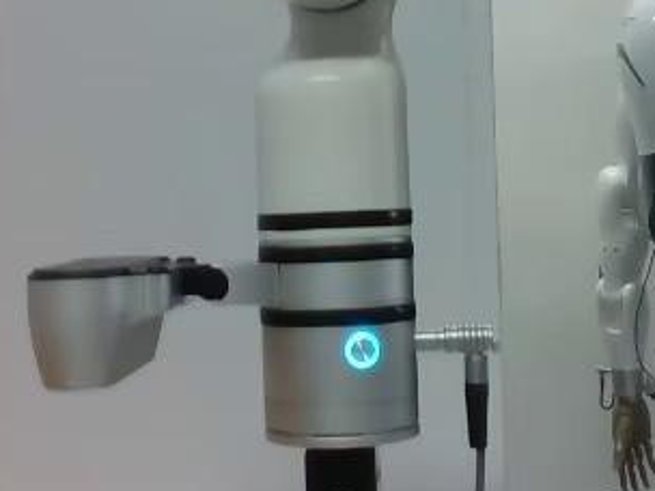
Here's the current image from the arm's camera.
Distance, the spot at <589, 466> to the spot at <610, 184>? Use a full sentence. The 3D distance between the spot at <589, 466> and the spot at <610, 184> comes to 0.66 meters.
Compute the depth of the spot at <531, 433> in camera coordinates. Tell me briefly. The depth at the spot at <531, 433> is 2.66 meters.
Please tell me the depth of the spot at <535, 461> as seen from the camera. Use a full sentence. From the lens, the spot at <535, 461> is about 2.67 meters away.
